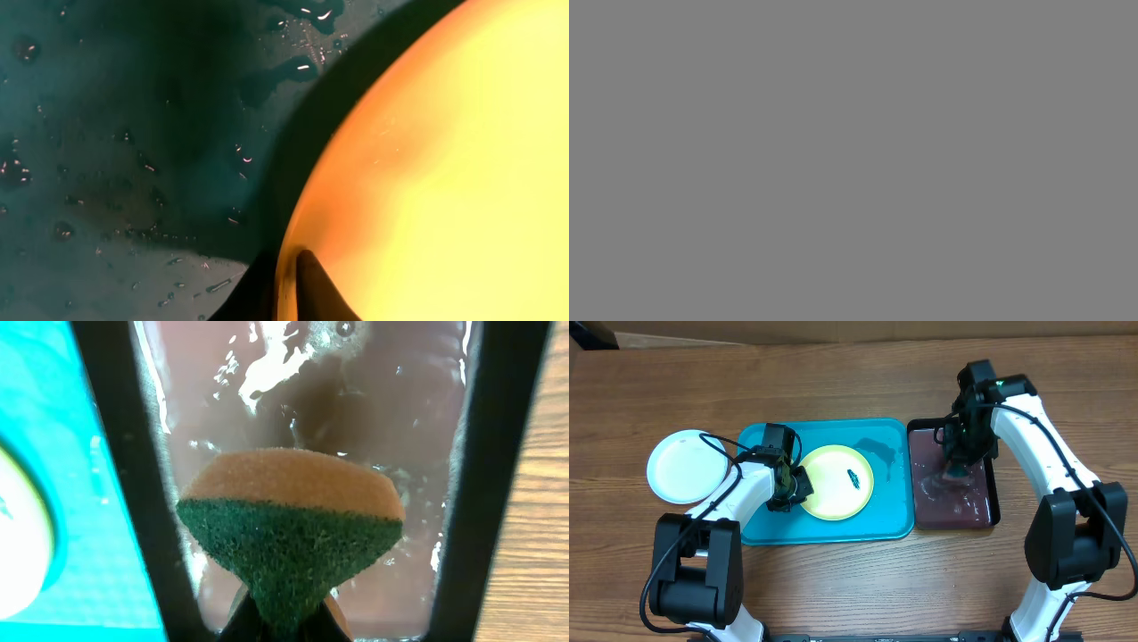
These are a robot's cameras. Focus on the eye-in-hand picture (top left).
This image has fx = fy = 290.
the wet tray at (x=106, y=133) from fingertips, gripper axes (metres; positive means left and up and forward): (0.048, 0.045, 0.002)
